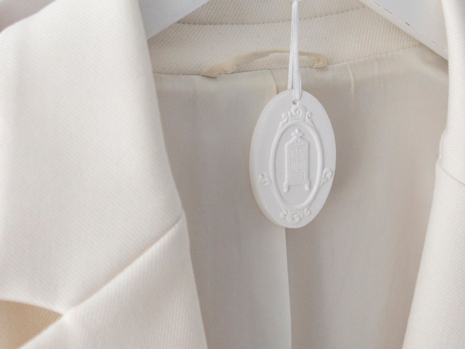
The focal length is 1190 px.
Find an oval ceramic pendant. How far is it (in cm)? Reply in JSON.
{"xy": [292, 159], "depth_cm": 61.4}
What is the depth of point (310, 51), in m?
0.648
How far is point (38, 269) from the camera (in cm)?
55.6
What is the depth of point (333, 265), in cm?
67.2
